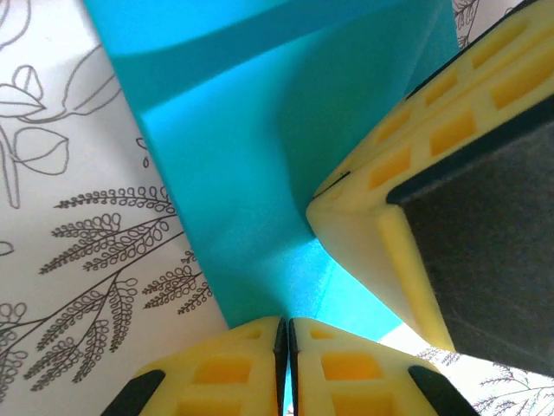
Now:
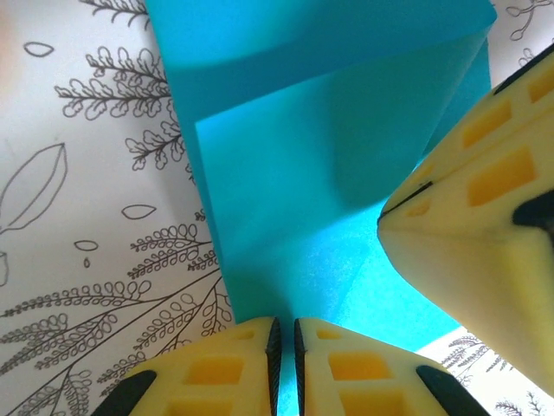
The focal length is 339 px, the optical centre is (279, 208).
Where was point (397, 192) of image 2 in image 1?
moved
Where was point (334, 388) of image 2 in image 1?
on the gripper
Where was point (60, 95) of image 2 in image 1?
out of view
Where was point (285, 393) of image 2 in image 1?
hidden
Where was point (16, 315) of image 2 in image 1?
[71, 208]
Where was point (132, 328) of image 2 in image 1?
[182, 240]
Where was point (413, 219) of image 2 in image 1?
moved
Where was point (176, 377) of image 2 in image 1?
on the gripper
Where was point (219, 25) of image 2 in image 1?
out of view
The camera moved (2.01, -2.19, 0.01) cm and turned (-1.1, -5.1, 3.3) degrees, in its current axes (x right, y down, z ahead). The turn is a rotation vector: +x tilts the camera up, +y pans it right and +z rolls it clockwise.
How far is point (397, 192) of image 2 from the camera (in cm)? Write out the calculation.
In image 1: it moved, so can't triangulate
Depth ≈ 7.6 cm
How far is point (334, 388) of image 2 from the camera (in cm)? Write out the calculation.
In image 1: it moves with the camera, so can't triangulate
Depth ≈ 5.7 cm
